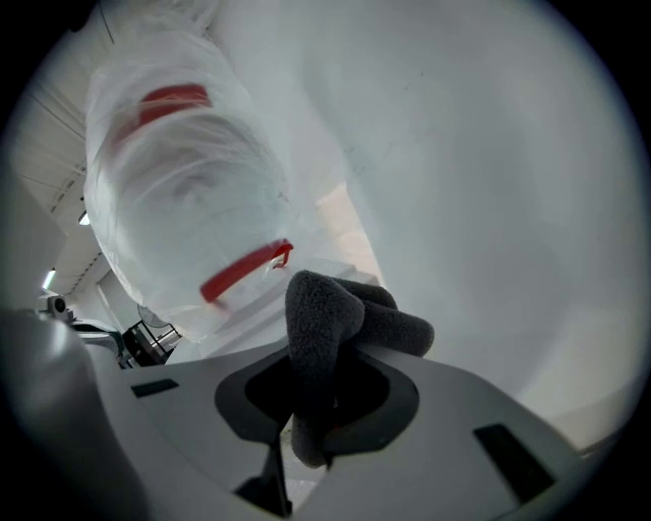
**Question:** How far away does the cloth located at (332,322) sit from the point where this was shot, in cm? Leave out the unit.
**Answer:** 7.5

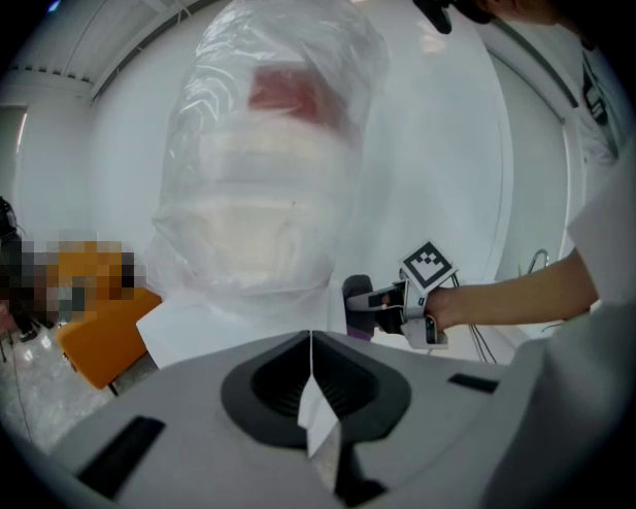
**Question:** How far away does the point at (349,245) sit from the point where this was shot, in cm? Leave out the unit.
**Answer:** 52.3

